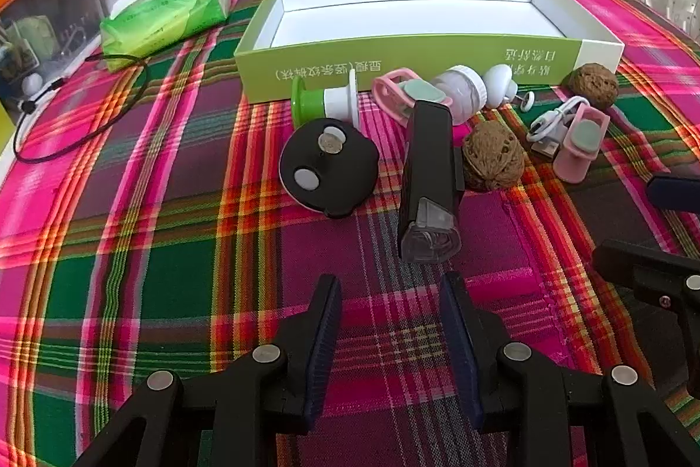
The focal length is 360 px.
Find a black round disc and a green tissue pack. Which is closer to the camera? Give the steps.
Black round disc: at (328, 167), depth ≈ 14.6 cm
Green tissue pack: at (167, 20), depth ≈ 26.2 cm
Compare the depths: 14.6 < 26.2
Answer: black round disc
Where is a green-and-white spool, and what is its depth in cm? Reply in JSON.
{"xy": [325, 99], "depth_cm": 16.3}
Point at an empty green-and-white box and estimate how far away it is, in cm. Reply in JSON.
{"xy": [425, 61], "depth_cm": 19.0}
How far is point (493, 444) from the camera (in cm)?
9.1
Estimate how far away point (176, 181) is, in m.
0.168
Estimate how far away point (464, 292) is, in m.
0.103
